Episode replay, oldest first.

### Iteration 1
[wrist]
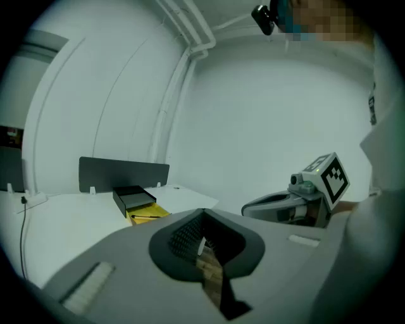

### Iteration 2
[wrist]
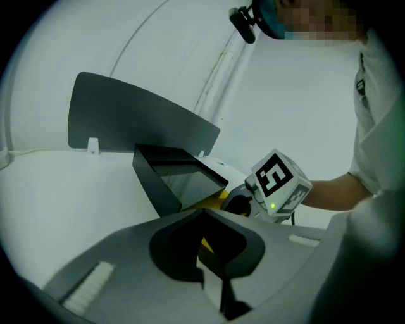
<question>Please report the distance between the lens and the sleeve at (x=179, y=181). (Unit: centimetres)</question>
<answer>22.2</answer>
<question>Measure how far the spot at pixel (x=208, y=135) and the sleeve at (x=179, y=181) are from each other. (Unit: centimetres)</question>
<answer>48.3</answer>
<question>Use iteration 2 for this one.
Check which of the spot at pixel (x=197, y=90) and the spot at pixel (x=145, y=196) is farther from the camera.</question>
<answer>spot at pixel (x=197, y=90)</answer>
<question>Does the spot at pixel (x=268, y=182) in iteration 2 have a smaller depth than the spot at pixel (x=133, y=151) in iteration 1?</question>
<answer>yes</answer>
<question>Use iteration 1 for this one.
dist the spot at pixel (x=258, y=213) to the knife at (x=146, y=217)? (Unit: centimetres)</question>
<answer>52.8</answer>
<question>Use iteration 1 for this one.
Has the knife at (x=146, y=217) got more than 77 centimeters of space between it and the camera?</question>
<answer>no</answer>
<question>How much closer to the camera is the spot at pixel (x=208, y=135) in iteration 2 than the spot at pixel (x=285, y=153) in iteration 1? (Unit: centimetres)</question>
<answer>11.8</answer>
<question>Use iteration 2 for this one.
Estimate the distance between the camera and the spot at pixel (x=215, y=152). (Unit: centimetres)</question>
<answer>95.8</answer>
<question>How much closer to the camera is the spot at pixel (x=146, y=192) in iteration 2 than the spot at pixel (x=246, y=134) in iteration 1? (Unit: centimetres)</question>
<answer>72.3</answer>
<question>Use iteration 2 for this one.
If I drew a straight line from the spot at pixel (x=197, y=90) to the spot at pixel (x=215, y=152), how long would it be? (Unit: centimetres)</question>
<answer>58.1</answer>
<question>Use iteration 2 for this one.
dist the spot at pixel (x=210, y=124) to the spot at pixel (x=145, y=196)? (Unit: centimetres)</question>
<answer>54.3</answer>
